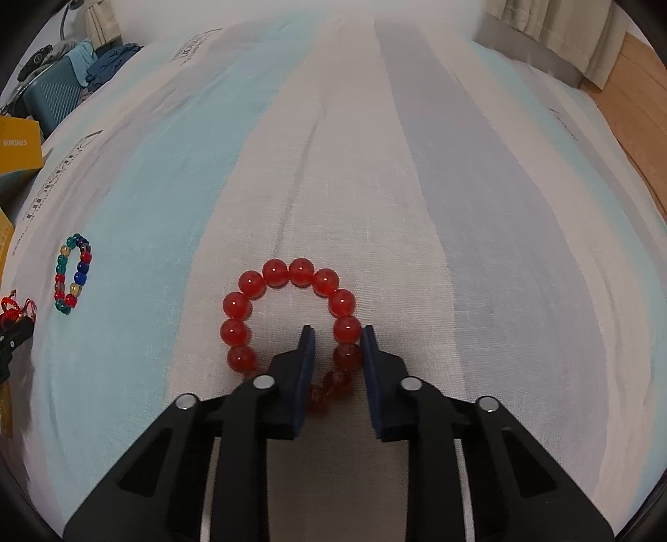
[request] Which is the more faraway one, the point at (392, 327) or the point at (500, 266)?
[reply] the point at (500, 266)
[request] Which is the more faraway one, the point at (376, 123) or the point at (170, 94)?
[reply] the point at (170, 94)
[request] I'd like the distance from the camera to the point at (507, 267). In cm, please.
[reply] 14.5 cm
